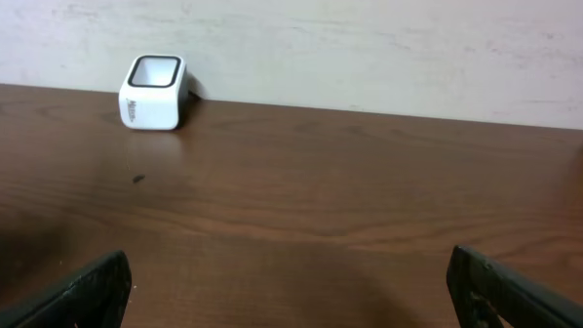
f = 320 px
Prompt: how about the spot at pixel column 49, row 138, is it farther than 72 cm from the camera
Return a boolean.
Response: False

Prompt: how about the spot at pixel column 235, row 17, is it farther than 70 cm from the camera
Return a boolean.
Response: False

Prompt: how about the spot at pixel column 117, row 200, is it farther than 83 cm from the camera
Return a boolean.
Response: False

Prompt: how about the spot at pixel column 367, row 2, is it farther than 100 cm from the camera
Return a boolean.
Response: False

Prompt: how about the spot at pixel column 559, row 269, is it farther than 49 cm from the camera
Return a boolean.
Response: False

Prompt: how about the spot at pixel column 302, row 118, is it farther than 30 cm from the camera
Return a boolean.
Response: True

